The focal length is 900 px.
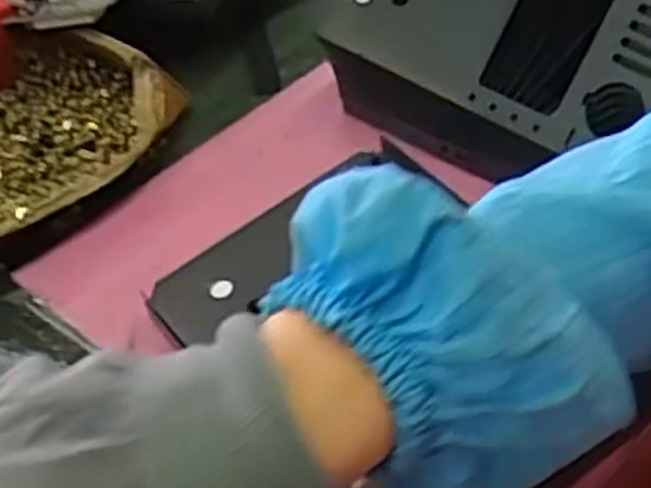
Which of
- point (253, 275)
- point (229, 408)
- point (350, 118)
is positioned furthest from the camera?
point (350, 118)

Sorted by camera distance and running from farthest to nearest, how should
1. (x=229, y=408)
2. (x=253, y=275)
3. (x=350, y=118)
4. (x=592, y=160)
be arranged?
(x=350, y=118) → (x=253, y=275) → (x=592, y=160) → (x=229, y=408)

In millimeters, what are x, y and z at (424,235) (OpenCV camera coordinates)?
(25, -2, 223)

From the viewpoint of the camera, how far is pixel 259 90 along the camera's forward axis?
611 mm

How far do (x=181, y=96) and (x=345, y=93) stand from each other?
0.101 meters

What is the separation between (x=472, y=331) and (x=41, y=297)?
324mm

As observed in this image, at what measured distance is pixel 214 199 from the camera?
0.527 metres

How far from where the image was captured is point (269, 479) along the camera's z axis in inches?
8.42

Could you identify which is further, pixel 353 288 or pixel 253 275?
pixel 253 275

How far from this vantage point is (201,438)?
215 mm

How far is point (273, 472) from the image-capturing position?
0.214 metres

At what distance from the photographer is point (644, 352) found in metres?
0.280

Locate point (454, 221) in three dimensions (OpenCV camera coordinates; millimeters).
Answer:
(33, -5, 222)

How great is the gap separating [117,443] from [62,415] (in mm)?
16

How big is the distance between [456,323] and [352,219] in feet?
0.122

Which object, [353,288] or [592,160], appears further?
[592,160]

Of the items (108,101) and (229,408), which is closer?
(229,408)

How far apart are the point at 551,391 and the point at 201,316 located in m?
0.251

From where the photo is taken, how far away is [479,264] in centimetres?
21.9

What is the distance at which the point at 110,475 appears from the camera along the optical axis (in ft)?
0.678

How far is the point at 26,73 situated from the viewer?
0.614 meters

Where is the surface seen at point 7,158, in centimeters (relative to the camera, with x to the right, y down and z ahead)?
(-18.2, -4.8, 54.5)

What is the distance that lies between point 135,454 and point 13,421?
31 mm
